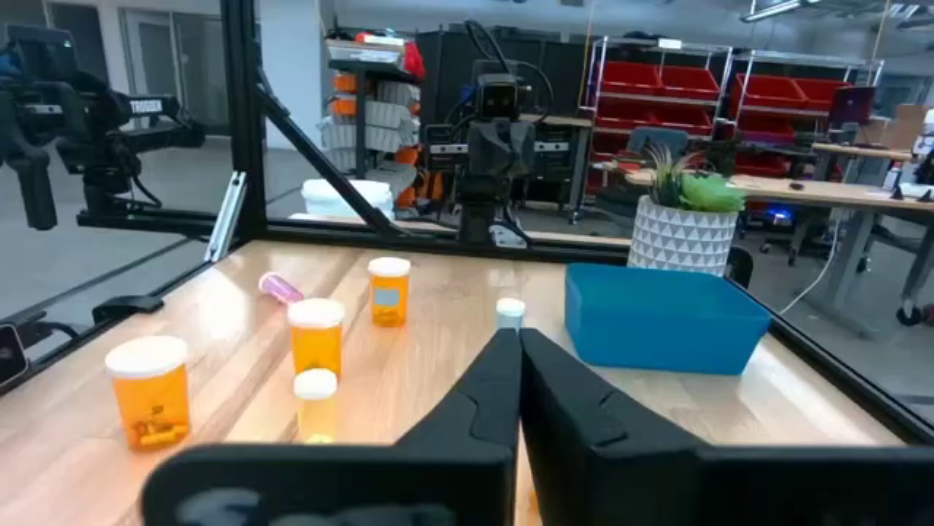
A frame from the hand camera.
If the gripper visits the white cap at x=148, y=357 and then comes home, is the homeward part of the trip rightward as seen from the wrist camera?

yes

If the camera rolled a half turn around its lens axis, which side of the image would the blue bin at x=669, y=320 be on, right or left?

left

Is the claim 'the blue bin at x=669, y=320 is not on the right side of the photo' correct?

no

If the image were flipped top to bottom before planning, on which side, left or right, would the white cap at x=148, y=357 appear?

left

